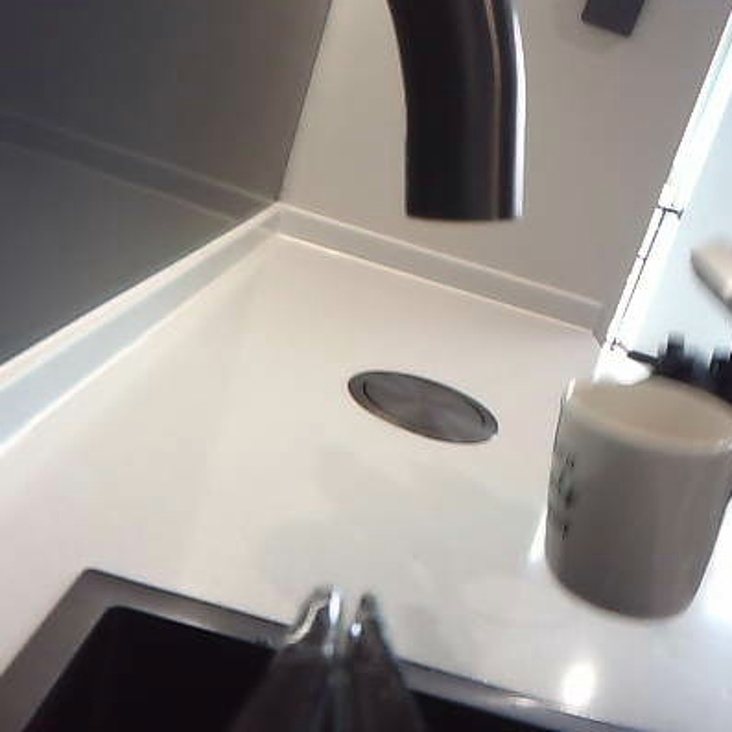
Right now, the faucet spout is 0.10 m from the gripper tips.
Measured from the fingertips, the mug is 0.30 m away.
